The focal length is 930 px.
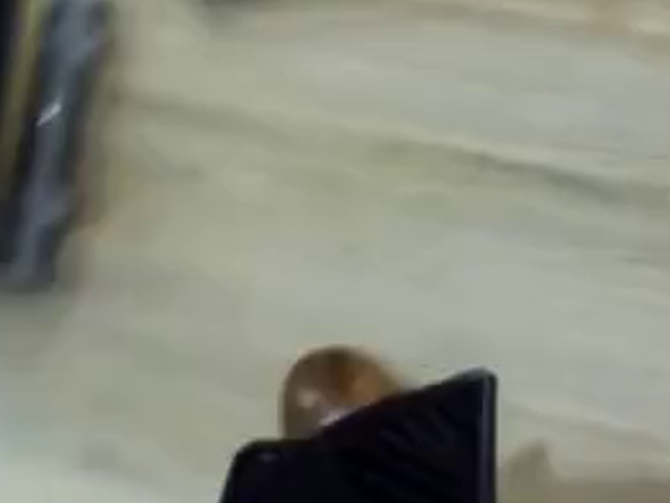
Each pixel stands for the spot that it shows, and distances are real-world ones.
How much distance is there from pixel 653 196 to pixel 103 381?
0.326m

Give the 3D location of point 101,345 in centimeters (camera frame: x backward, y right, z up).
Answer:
(-56.1, -13.1, -5.5)

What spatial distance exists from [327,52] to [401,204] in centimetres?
11.1

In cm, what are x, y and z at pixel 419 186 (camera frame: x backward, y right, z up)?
(-54.2, 4.9, 3.7)

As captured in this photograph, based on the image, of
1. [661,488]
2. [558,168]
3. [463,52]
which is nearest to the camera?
[661,488]

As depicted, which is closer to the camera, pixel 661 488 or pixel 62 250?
pixel 661 488

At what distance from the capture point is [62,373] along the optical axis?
0.562 m

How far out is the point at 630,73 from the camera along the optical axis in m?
0.531

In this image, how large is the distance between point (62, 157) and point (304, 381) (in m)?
0.207

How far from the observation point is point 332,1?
1.963 feet

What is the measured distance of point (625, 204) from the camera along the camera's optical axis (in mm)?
506

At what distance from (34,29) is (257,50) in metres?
0.126

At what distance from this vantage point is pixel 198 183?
0.579 m

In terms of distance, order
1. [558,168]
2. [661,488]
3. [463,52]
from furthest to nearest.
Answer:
[463,52] > [558,168] > [661,488]

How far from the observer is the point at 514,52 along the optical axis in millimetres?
555

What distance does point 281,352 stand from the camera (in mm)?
531

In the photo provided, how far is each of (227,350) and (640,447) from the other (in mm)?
235

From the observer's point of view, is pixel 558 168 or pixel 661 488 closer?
pixel 661 488

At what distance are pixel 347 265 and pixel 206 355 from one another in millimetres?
94

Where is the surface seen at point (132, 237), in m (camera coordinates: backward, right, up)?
(-0.579, -0.116, 0.007)

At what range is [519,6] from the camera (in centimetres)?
56.4

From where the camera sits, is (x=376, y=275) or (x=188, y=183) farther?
(x=188, y=183)

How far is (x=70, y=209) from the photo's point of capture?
59.6 cm
